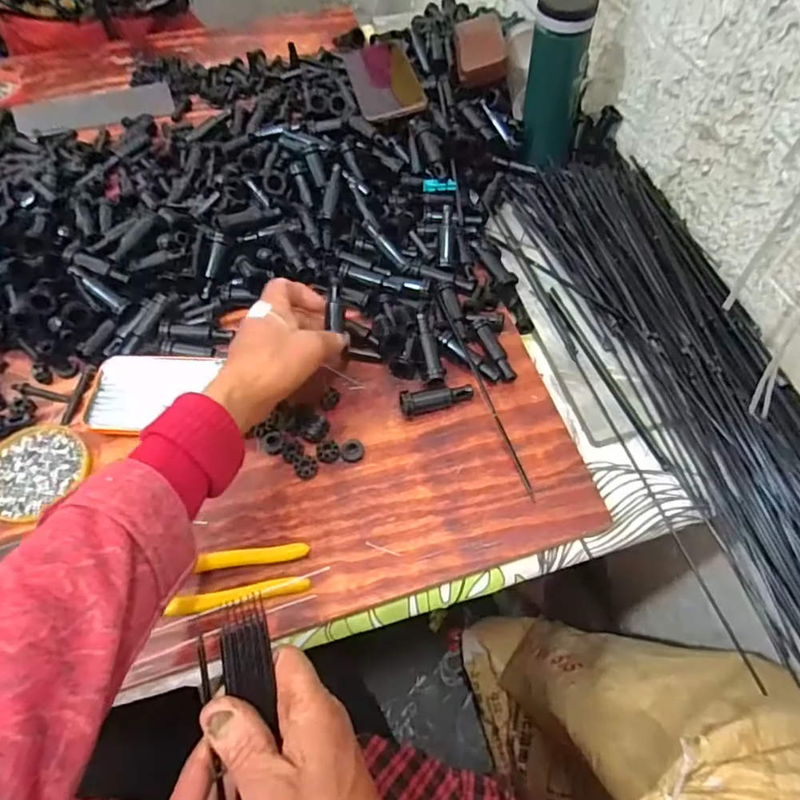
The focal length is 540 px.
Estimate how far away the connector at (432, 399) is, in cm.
49.2
